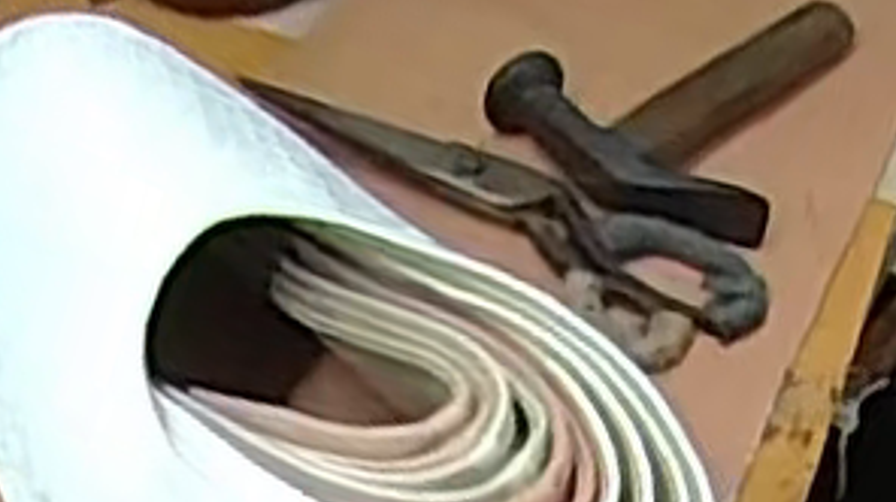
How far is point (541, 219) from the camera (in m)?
0.669
